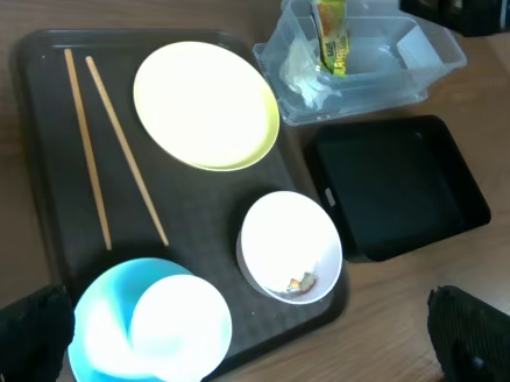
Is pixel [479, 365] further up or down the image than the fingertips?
Down.
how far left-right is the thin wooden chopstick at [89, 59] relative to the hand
Left by 0.186 m.
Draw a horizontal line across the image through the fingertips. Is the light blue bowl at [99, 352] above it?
No.
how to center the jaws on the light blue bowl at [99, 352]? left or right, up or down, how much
Left by 0.129 m; down by 0.210 m.
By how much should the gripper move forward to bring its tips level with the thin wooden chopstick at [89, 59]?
0.381 m.
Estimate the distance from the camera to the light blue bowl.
0.326 m.
